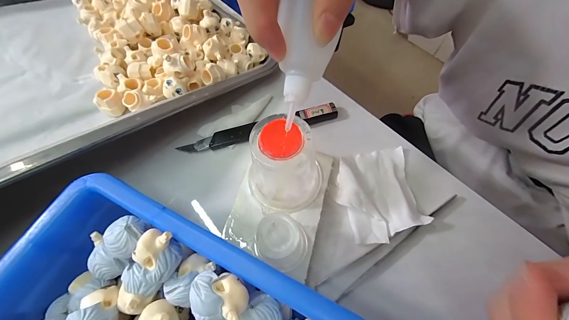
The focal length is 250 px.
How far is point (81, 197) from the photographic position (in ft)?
0.500

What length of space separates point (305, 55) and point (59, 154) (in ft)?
0.551

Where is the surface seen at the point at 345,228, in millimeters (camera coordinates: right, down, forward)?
(48, 54, 197)

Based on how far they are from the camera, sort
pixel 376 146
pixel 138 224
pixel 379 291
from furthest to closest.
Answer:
pixel 376 146
pixel 379 291
pixel 138 224

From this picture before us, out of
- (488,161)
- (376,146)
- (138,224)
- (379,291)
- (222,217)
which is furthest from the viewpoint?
(488,161)

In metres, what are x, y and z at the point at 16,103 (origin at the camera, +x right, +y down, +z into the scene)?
(-0.212, -0.045, 0.198)

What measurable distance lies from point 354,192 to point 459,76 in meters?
0.220

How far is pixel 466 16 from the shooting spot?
25.7cm

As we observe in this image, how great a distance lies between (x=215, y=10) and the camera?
0.304 meters

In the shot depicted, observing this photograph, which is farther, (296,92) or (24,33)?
(24,33)

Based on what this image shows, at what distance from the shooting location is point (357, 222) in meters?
0.194

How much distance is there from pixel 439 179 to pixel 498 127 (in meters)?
0.128

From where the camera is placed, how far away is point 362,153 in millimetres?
222

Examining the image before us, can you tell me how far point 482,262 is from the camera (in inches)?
7.15

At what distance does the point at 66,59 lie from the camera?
0.768 ft

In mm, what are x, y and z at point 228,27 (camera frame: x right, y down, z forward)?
(-63, -149, 281)

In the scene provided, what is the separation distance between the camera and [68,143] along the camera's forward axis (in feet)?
0.542

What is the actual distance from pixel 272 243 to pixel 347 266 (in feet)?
0.224

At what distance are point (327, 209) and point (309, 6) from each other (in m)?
0.139

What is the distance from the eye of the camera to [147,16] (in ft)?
0.786

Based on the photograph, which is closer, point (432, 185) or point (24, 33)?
point (432, 185)

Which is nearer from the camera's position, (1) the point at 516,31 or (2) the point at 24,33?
(1) the point at 516,31

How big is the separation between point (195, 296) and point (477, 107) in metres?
0.339
